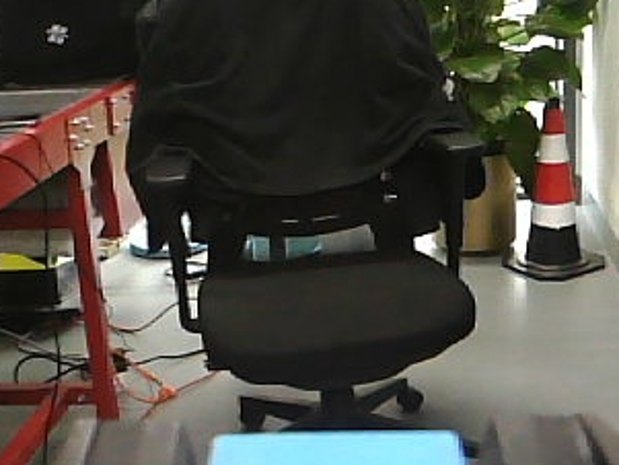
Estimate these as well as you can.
point [422, 385] depth (from camera) (feet) = 8.0
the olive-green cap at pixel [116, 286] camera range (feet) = No olive-green cap in view
range to the striped cone at pixel [556, 188] (feet) = 9.7
estimated depth of point [249, 324] (feet) = 5.9
